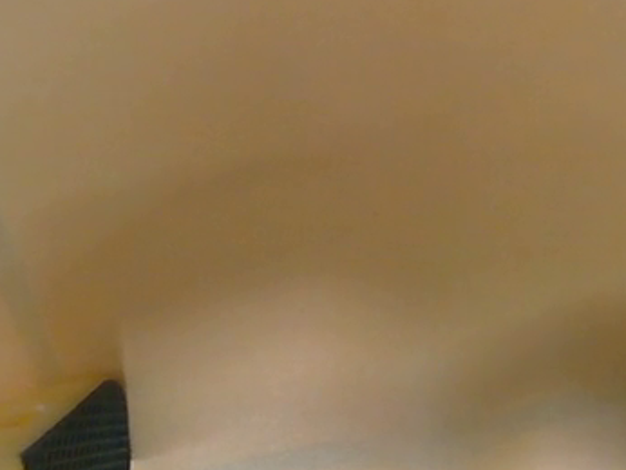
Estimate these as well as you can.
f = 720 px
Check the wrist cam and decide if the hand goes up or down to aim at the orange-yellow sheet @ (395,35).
Up.
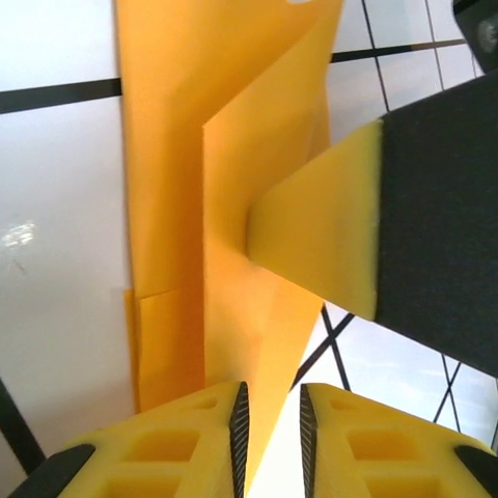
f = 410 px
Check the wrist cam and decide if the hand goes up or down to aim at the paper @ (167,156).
Up.
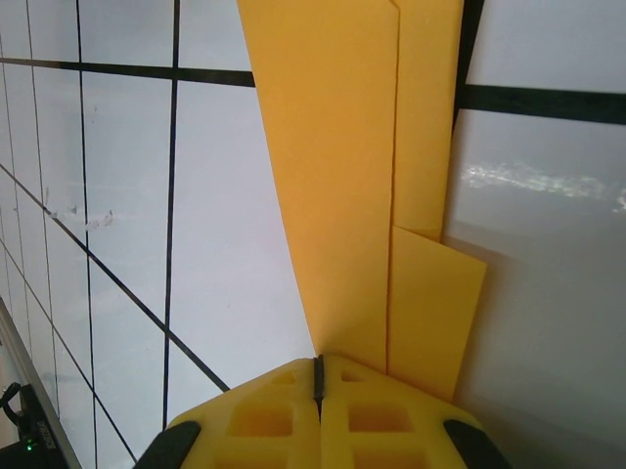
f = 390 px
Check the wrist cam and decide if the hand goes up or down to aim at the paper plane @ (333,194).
Up.
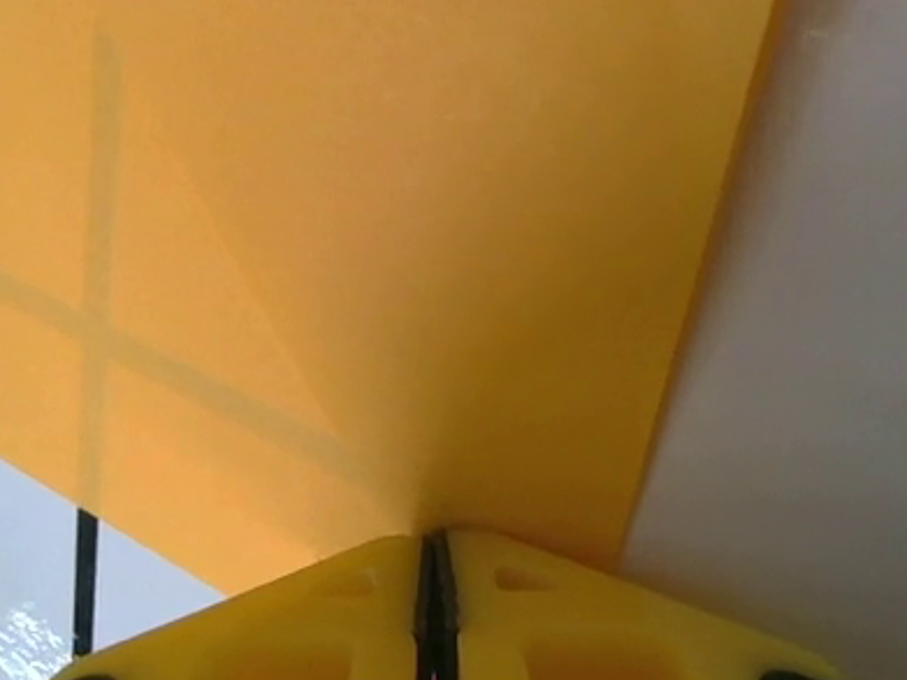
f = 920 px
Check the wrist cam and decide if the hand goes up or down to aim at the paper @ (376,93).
Up.
